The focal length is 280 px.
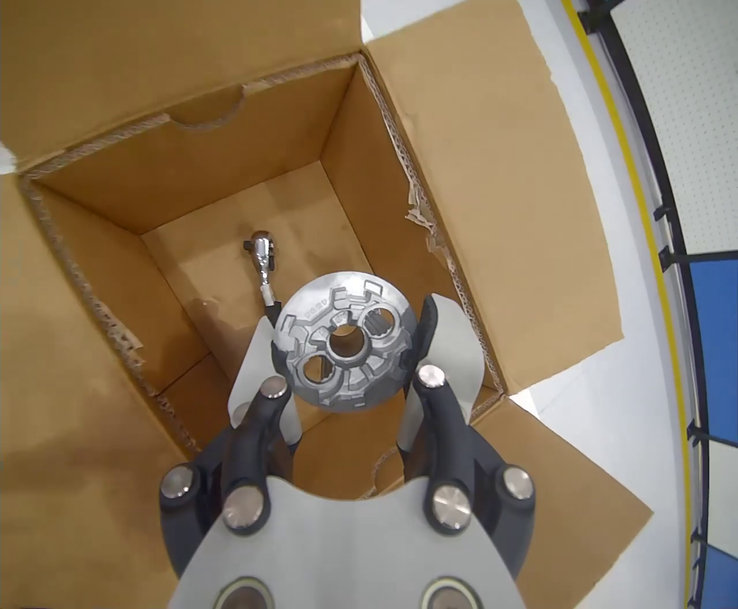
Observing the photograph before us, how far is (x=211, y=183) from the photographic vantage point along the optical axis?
0.846ft

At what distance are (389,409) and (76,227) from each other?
0.301m

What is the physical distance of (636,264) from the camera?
5.089 ft

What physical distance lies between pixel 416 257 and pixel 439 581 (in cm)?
24.7

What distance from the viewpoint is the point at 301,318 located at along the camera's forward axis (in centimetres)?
10.7

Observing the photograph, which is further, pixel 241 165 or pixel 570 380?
pixel 570 380

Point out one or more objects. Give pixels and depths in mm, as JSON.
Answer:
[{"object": "open cardboard box", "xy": [478, 172], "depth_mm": 211}, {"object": "metal disc", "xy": [346, 349], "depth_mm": 111}, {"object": "ratchet", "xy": [263, 252], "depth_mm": 294}]

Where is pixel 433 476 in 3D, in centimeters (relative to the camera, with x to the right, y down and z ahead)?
(1.6, 3.8, 6.3)

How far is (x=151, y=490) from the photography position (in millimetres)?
156

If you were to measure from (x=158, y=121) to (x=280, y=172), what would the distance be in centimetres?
16.2

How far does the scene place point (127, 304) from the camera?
19.3 cm

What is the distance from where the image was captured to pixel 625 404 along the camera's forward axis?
158.0 cm

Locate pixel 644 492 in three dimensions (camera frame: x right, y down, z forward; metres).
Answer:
(1.915, 1.234, 1.712)

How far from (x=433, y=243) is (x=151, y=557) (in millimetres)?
282

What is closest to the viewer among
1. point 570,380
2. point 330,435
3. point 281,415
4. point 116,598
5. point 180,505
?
point 180,505

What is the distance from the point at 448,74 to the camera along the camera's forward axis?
0.195m

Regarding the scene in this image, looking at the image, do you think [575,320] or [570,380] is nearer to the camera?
[575,320]

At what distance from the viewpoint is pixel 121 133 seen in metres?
0.151
